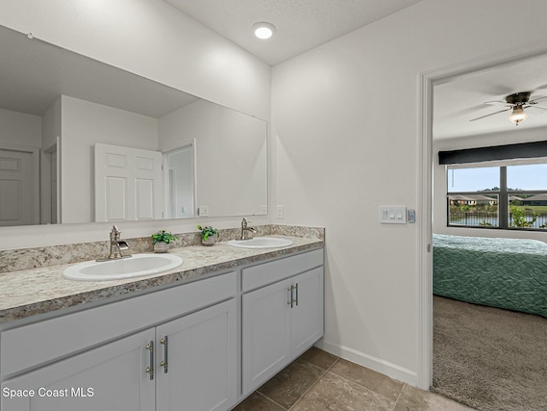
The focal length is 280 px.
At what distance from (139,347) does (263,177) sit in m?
1.70

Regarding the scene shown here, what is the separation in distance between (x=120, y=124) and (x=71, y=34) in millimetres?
470

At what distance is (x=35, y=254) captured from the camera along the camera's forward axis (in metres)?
1.29

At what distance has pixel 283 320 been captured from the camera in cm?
180

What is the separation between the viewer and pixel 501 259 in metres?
3.03

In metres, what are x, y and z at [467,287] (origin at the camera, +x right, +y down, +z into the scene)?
(2.22, 0.94, 3.21)

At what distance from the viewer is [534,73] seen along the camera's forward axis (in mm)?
2660

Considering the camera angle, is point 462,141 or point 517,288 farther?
point 462,141

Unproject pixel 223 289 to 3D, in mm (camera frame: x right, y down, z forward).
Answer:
(-258, 430, 1429)

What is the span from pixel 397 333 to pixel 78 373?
1801mm

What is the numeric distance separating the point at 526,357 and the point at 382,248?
4.68 ft

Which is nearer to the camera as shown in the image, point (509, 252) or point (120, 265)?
point (120, 265)

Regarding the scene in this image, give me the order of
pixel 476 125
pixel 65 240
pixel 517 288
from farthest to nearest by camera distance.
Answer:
pixel 476 125, pixel 517 288, pixel 65 240

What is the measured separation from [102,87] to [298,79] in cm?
152

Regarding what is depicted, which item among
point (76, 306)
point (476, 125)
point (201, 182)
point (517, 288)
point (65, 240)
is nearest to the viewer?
point (76, 306)

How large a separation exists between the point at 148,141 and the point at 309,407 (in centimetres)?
187

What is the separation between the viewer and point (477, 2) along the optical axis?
1.60 metres

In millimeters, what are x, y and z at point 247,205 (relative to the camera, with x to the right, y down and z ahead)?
(-223, 0, 2377)

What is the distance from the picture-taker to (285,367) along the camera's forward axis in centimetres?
192

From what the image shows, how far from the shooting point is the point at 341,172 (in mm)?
2146

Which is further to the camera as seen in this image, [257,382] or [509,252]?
[509,252]

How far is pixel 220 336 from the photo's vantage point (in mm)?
1399

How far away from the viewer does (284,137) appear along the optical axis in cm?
250
